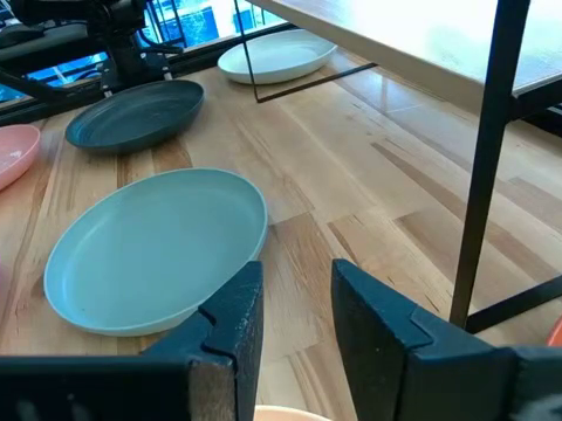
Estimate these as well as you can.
> Where along the depth axis is the spot at pixel <53, 74>, counting from the camera? Roughly is fine.
around 90 cm
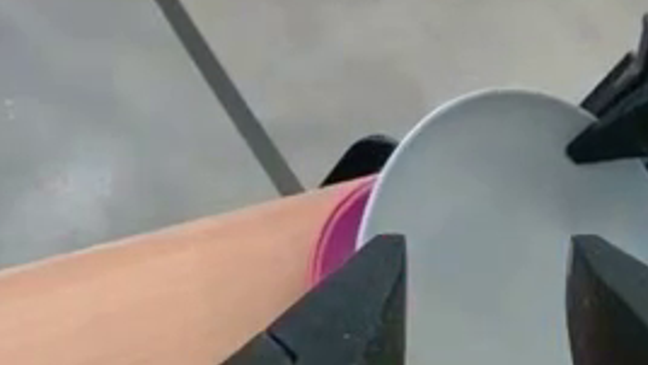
> Where along the depth axis is the spot at pixel <554, 32>, counting from the camera? Roughly is fine.
around 318 cm
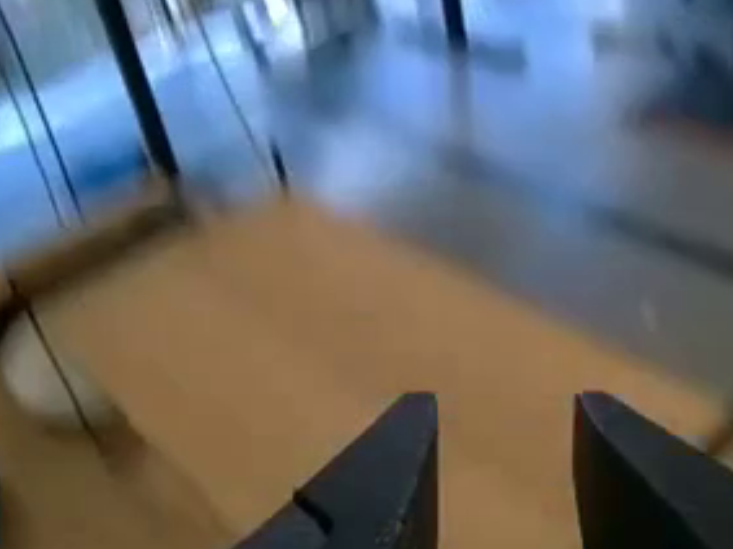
> Where along the depth axis is the spot at pixel <112, 167>, counting from the camera? Roughly is fine.
around 300 cm
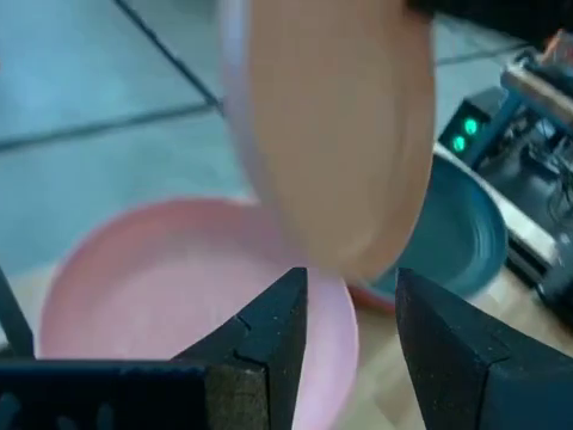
> Where along the depth axis is the spot at pixel <306, 410>, counting from the camera? Roughly is fine.
around 25 cm
